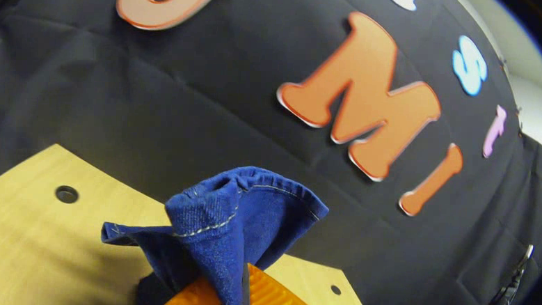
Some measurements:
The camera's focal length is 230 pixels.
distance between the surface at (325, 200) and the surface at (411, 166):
0.280 metres
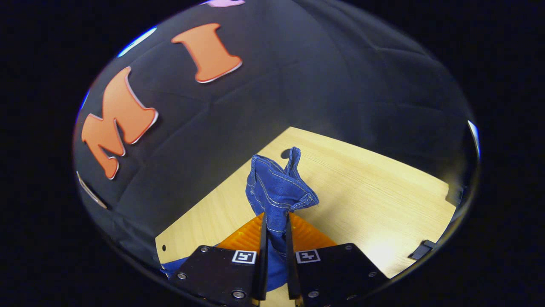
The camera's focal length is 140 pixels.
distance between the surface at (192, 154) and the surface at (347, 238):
0.493 metres
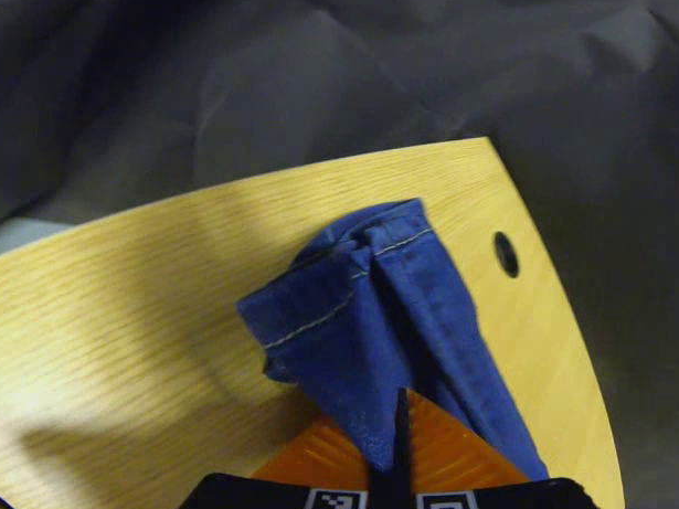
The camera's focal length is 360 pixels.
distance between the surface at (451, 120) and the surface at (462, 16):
0.194 metres
